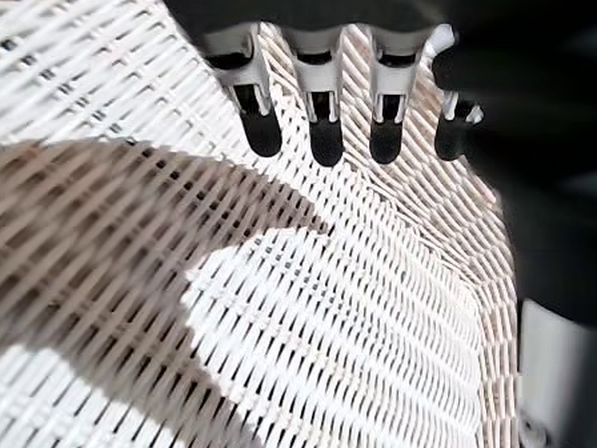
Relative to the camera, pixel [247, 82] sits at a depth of 11.8cm.
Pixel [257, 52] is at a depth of 11.2cm.
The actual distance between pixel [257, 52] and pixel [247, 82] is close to 0.9cm.
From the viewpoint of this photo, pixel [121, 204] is 14.4cm away.
